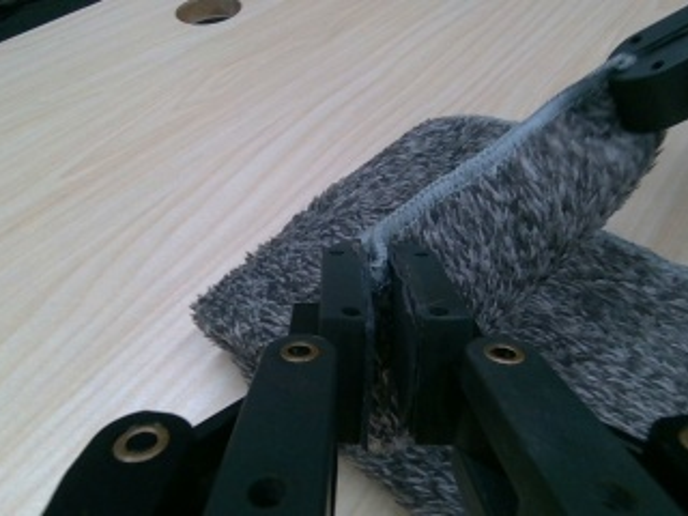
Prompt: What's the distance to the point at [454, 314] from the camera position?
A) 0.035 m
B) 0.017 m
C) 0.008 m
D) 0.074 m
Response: D

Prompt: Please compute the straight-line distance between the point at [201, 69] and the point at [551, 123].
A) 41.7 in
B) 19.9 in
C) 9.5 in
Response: C

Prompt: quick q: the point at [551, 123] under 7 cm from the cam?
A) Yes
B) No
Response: B

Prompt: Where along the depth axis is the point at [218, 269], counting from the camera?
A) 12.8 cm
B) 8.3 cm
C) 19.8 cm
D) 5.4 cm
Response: C

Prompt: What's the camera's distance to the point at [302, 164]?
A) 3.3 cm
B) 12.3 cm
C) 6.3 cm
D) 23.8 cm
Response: D

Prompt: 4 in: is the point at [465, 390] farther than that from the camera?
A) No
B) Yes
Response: A

